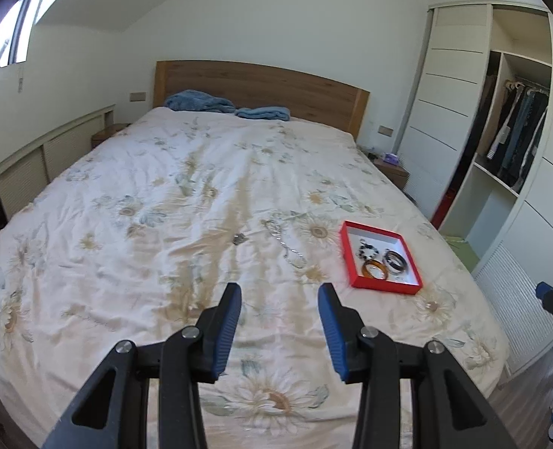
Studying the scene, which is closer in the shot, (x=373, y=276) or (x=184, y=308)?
(x=184, y=308)

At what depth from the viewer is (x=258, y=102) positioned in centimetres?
172.1

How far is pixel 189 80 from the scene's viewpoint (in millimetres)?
1551

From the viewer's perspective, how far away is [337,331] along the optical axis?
78mm

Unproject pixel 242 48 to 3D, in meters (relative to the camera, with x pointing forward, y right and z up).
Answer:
(1.478, -0.289, 1.448)

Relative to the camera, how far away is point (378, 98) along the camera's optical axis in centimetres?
179.2

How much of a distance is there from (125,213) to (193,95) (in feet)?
4.08

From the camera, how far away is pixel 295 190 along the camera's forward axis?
2.675ft

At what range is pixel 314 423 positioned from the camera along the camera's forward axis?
0.769 feet

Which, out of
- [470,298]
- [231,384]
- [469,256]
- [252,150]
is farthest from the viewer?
[469,256]

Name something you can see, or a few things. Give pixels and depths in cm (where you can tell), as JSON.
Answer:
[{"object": "wardrobe", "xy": [509, 133]}, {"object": "wooden headboard", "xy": [260, 84], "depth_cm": 164.2}, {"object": "red tray", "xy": [349, 254], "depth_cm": 53.8}, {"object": "bed", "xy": [170, 208], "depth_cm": 58.1}, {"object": "silver chain necklace", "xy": [290, 252]}, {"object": "dark bangle", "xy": [396, 260]}]

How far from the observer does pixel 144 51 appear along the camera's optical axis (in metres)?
1.33

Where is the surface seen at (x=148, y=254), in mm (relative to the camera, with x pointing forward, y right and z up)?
(437, -274, -63)

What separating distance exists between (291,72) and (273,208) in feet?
5.00

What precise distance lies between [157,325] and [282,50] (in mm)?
2023

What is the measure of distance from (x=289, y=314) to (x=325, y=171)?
2.638ft

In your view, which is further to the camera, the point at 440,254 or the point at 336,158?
the point at 336,158

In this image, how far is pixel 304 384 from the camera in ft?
0.93
